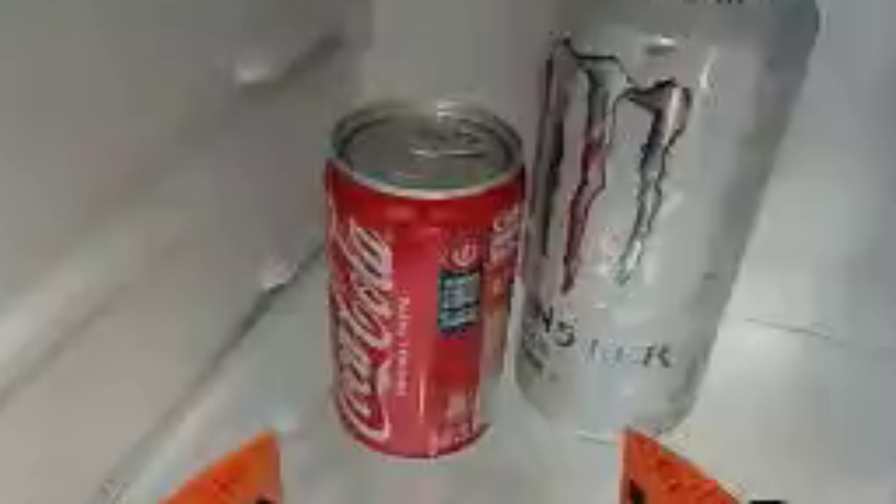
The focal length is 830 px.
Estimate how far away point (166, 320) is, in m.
0.26
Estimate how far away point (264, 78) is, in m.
0.28
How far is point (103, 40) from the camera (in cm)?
20.3
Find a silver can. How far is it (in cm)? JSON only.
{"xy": [684, 36], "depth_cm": 19.5}
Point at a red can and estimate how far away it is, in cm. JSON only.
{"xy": [428, 176], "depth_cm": 21.3}
